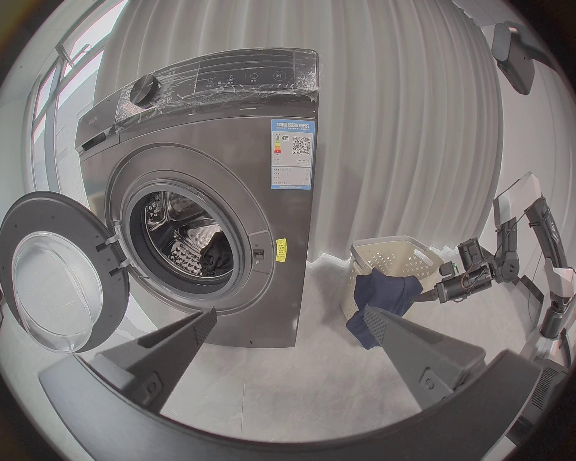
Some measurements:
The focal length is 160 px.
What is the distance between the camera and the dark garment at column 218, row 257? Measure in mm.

around 483 millimetres

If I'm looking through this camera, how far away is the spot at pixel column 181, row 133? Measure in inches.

around 7.9 inches

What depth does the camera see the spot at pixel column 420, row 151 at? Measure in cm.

around 70.7 centimetres

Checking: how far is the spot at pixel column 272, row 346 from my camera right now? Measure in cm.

around 50.9 centimetres

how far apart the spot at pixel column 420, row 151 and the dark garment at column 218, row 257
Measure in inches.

around 47.0 inches

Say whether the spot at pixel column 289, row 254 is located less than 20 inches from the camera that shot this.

yes

